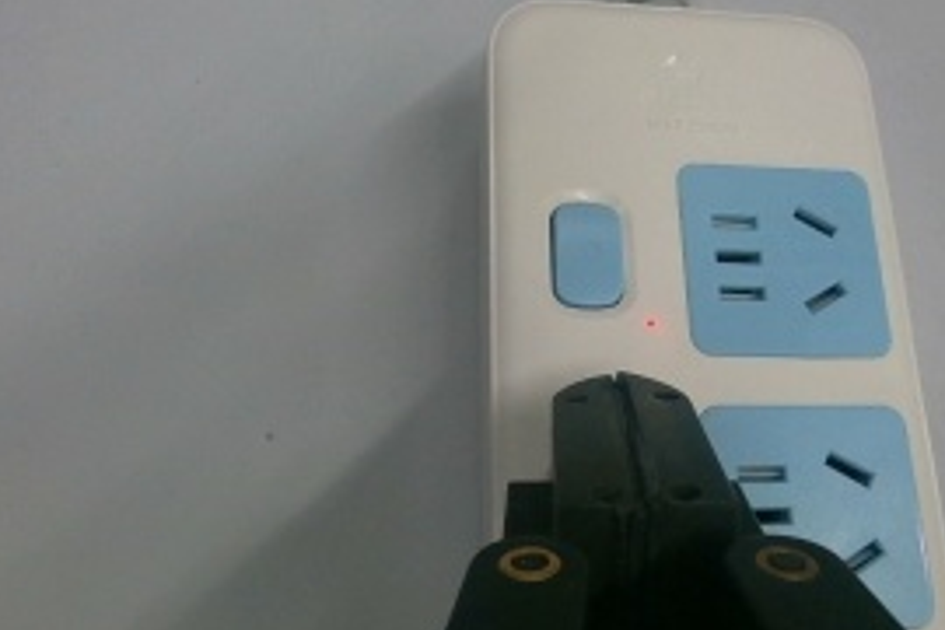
1. width of the blue rocker switch?
1.2cm
2. How far off is the red light from whoever took this picture?
12.2cm
3. Between the red light seen at (652,323) and the strip seen at (715,197), what's the distance?
2.6cm
